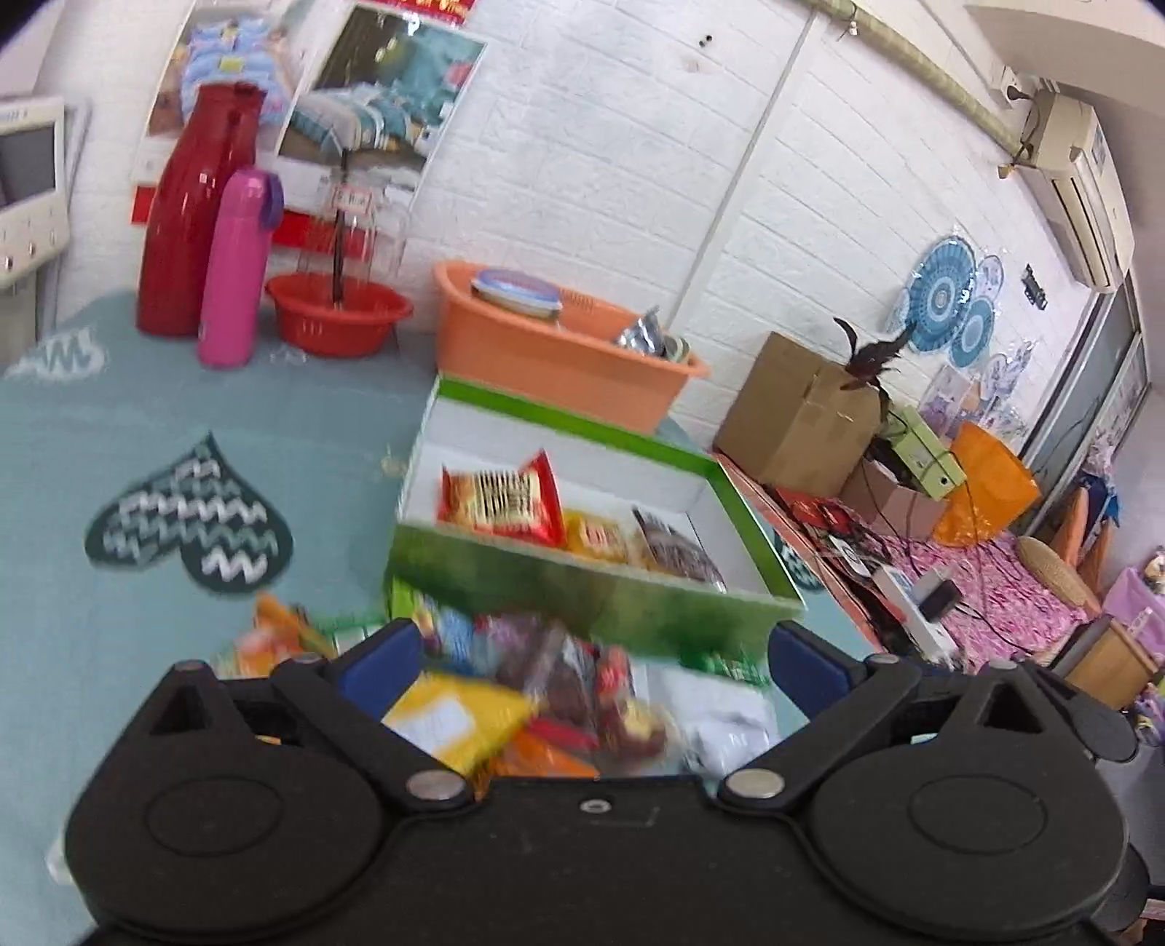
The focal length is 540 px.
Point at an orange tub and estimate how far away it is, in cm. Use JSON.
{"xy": [568, 366], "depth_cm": 52.3}
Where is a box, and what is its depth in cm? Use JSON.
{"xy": [794, 428], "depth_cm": 86.1}
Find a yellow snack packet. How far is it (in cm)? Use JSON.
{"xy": [455, 717], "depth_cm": 19.2}
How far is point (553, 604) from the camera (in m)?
0.304
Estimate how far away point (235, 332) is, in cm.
41.1
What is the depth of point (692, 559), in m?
0.382
